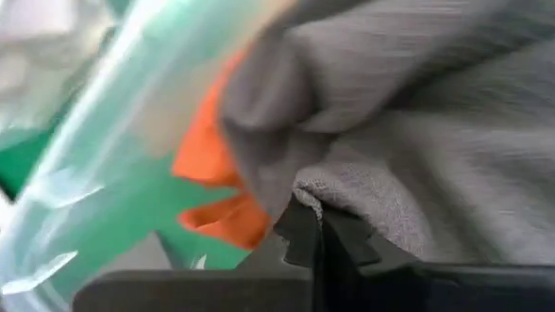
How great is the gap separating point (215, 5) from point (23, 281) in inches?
11.62

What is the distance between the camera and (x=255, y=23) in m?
0.21

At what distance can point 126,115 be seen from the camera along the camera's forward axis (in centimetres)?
23.3

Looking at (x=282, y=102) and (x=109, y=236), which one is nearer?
(x=282, y=102)

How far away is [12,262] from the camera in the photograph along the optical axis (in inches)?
10.84

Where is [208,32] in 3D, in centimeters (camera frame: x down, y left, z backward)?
(-8.7, 4.8, -21.3)

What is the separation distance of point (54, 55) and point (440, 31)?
21.4cm

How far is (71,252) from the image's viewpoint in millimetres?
271

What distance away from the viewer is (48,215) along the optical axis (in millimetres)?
261

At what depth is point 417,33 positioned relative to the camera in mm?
102

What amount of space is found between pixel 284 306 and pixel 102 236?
280 mm

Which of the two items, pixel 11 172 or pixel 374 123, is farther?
pixel 11 172

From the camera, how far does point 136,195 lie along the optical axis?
0.827 feet

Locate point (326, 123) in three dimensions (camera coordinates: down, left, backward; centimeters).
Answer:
(-1.3, -1.9, -12.0)

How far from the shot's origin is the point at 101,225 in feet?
0.86

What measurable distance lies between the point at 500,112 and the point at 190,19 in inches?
7.57

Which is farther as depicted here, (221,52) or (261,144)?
(221,52)

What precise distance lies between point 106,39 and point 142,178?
0.350ft

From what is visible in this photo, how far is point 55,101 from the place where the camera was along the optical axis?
0.751 ft

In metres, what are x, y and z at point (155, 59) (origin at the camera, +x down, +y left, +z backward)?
(-0.069, 0.088, -0.220)

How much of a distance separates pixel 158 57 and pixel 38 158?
0.13 metres
